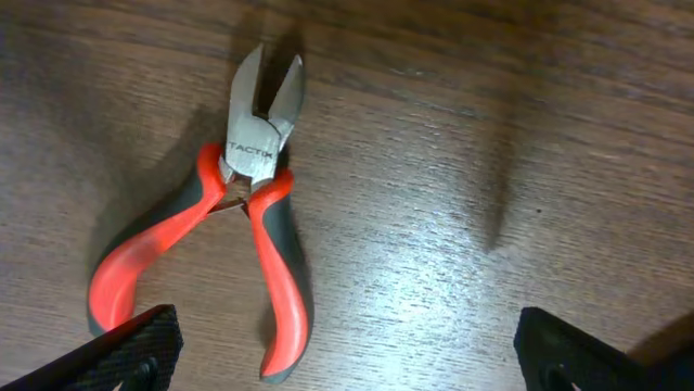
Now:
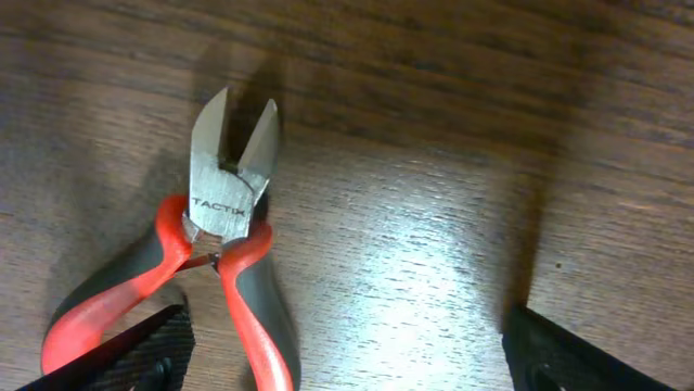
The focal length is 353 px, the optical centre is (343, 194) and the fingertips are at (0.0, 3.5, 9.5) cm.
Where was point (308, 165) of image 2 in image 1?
[324, 118]
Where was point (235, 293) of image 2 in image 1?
[262, 228]
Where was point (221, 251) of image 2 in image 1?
[249, 194]
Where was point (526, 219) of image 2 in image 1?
[510, 168]
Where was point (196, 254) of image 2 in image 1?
[228, 196]
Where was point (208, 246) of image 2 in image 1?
[236, 193]
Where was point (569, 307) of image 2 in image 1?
[550, 252]
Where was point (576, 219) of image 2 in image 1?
[553, 168]
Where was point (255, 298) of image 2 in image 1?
[278, 235]
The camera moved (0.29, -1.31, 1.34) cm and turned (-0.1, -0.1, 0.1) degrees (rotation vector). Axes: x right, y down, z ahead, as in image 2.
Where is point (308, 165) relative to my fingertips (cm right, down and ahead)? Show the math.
Same point in image 1: (324, 118)
Lens distortion: small
Without the rotation = (324, 118) rotated by (0.1, 0.1, -0.1) degrees = (324, 117)
Disparity in y = 117 - 165 = -48 px
Pixels from centre = 117 - 194 = -77 px
Depth = (focal length * move down - pixels from centre * move ahead) / disparity = (353 * (-1.31) - (-77) * 1.34) / (-48) = (-462.43 - (-103.18)) / (-48) = -359.25 / (-48) = 7.5 cm
Right of the camera = (x - centre x) * depth / focal length = (308 - 343) * 7.5 / 353 = -0.7 cm
Down from the camera = (y - centre y) * depth / focal length = (165 - 194) * 7.5 / 353 = -0.6 cm
From the fingertips = (right, down, depth) - fingertips = (-0.7, -0.6, 7.5) - (0.0, 3.5, 9.5) = (-0.7, -4.1, -2.0) cm
Between the fingers? no
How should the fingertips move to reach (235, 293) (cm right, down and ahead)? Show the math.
Same point in image 1: (262, 228)
Lens distortion: small
Without the rotation = (262, 228) rotated by (0.1, 0.1, -0.1) degrees = (263, 228)
Disparity in y = 228 - 293 = -65 px
Pixels from centre = 228 - 194 = 34 px
Depth = (focal length * move down - pixels from centre * move ahead) / disparity = (353 * (-1.31) - 34 * 1.34) / (-65) = (-462.43 - 45.56) / (-65) = -507.99 / (-65) = 7.8 cm
Right of the camera = (x - centre x) * depth / focal length = (235 - 343) * 7.8 / 353 = -2.4 cm
Down from the camera = (y - centre y) * depth / focal length = (293 - 194) * 7.8 / 353 = 2.2 cm
From the fingertips = (right, down, depth) - fingertips = (-2.4, 2.2, 7.8) - (0.0, 3.5, 9.5) = (-2.4, -1.3, -1.7) cm
Between the fingers? no
